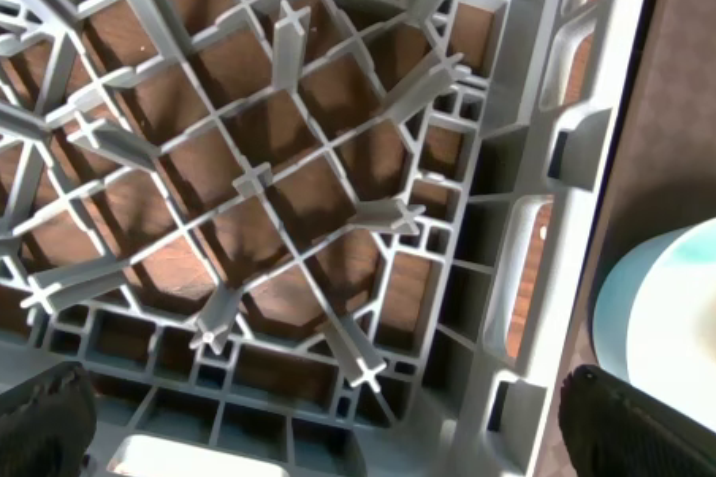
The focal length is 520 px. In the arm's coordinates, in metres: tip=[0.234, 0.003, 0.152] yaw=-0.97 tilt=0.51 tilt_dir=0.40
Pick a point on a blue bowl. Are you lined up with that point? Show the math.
Blue bowl: pixel (675, 298)
Where the gripper would land: (283, 292)
Error right in the picture ≈ 0.160 m
Error up in the picture ≈ 0.005 m
Picture right, in the arm's axes = (cos(yaw), sin(yaw)) = (cos(-0.97), sin(-0.97)) = (0.565, -0.825)
Picture up, in the arm's axes = (-sin(yaw), cos(yaw)) = (0.825, 0.565)
Move = error right × picture right + error up × picture up = 0.160 × (0.565, -0.825) + 0.005 × (0.825, 0.565) = (0.095, -0.129) m
New position = tip + move = (0.234, 0.003) + (0.095, -0.129) = (0.329, -0.126) m
Distance to move = √(0.095² + (-0.129)²) = 0.160 m
Lined up (within 0.02 m)? 0.160 ≥ 0.02, so no
